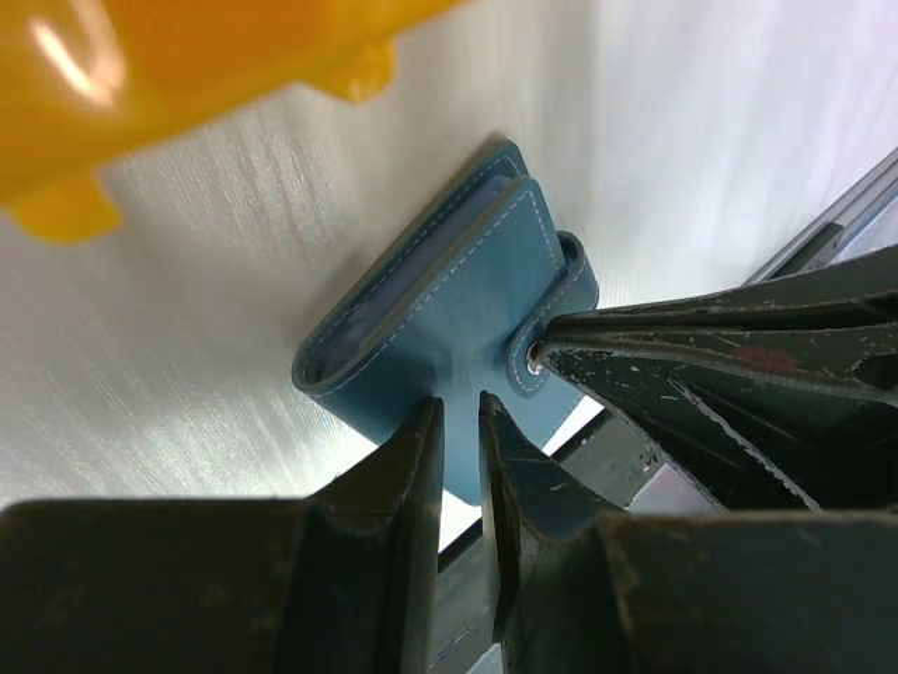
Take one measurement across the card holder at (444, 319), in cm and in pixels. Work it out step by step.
Physical span ≈ 8.1 cm
Edges: (377, 441), (571, 235)
Span in the image = √((571 - 377)² + (441 - 235)²) = 283 px
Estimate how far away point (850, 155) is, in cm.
35.7
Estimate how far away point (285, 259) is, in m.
0.115
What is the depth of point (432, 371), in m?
0.142
